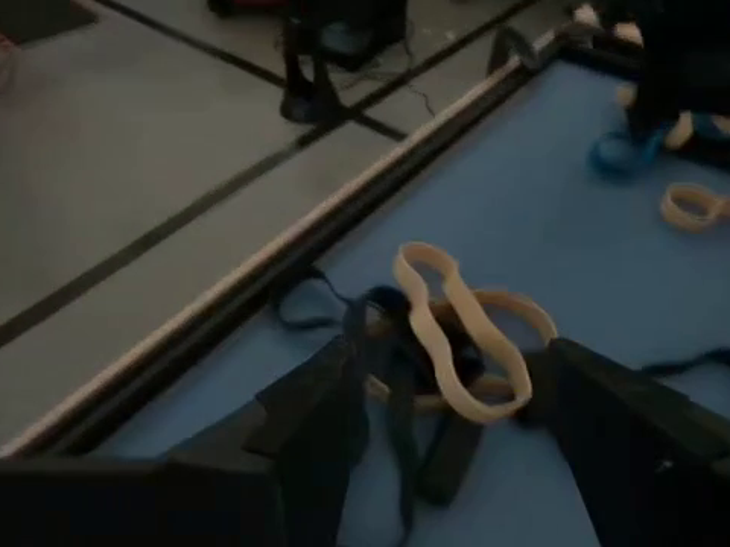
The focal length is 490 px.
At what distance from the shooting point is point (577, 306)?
33.9 cm

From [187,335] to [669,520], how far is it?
0.295 metres

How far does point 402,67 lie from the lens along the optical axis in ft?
7.563

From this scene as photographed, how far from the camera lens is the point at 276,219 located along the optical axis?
1.663 metres

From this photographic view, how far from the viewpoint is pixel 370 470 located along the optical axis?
0.267 meters

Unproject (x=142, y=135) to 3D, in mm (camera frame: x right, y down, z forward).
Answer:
(-852, -530, 1986)

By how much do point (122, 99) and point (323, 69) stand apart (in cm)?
86.9

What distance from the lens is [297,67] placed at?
1970mm

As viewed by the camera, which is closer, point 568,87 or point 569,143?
point 569,143

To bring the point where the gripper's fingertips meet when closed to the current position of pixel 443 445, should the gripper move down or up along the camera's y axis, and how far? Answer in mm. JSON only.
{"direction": "down", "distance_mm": 72}

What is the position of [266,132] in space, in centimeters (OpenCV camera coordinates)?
(-37.9, -55.2, 198.3)

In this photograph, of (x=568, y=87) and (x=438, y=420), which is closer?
(x=438, y=420)

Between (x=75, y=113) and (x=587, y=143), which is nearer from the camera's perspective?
(x=587, y=143)

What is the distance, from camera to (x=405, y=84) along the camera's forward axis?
86.85 inches

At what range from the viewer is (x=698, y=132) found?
43.9cm

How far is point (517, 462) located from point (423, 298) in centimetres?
11.0

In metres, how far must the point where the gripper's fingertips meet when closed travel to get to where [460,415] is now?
0.176

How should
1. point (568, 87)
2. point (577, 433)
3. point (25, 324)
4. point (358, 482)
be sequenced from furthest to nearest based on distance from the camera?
point (25, 324) → point (568, 87) → point (358, 482) → point (577, 433)

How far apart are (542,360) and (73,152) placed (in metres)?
2.068

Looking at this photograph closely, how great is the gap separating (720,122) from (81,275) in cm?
160.3

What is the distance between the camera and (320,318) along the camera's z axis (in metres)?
0.331

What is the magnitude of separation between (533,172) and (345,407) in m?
0.403

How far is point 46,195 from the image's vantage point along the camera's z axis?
1.767 m

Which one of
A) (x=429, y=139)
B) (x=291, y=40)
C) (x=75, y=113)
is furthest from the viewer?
(x=75, y=113)

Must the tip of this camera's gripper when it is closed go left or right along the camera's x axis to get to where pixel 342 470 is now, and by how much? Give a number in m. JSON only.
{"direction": "left", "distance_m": 0.025}

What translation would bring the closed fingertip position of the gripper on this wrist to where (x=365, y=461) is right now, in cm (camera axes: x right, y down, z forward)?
(-2.0, 8.3, 16.3)

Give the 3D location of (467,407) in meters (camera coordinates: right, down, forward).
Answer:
(0.054, 0.071, 0.255)
